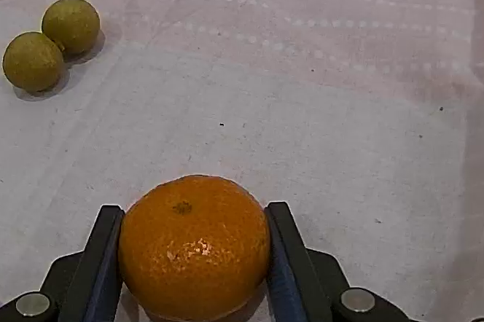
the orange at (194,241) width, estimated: 1.4 inches.
